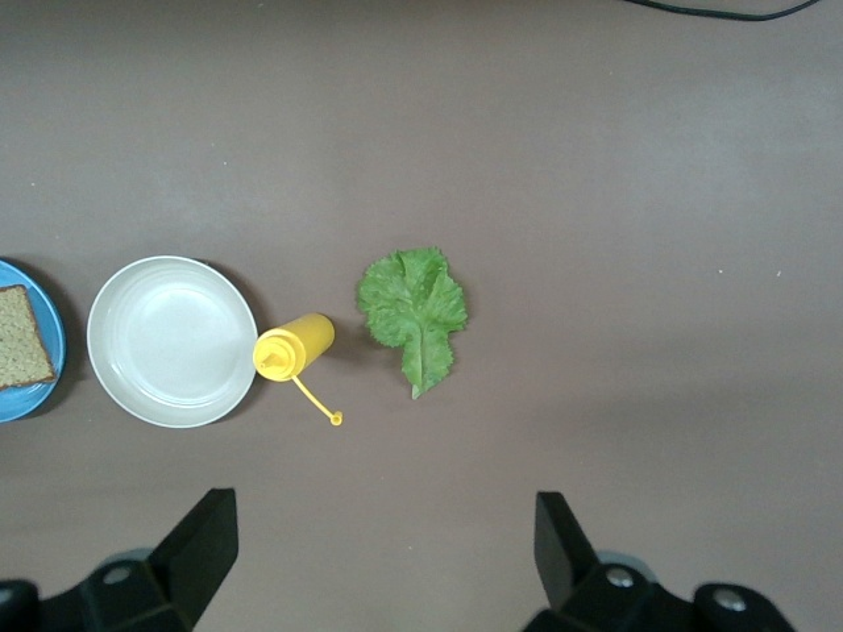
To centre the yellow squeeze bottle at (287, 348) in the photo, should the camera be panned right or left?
left

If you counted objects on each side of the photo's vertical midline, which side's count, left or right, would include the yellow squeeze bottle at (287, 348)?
left

